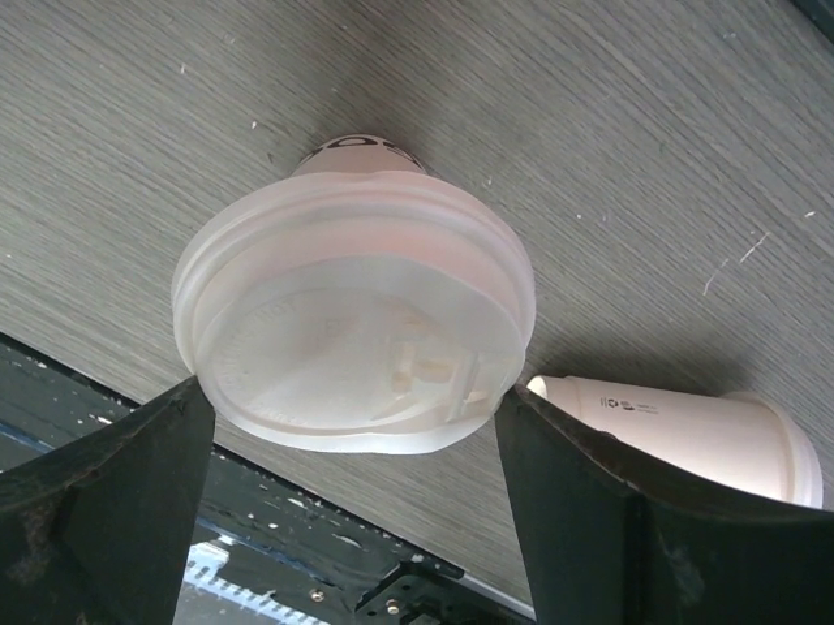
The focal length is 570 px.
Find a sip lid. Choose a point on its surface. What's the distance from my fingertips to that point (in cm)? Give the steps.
Where the fingertips would meet: pixel (354, 388), depth ≈ 14.9 cm
Sip lid: pixel (355, 327), depth ≈ 12.5 cm
Ahead = object depth - fingertip depth = 12.5 - 14.9 = -2.4 cm
Right of the fingertips ≈ 0.1 cm
Down from the fingertips ≈ -1.6 cm
Distance = sqrt(ahead^2 + right^2 + down^2) = sqrt((-2.4)^2 + 0.1^2 + (-1.6)^2) = 2.9 cm
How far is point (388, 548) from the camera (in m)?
0.385
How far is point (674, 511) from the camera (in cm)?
6.3
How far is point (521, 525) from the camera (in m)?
0.123
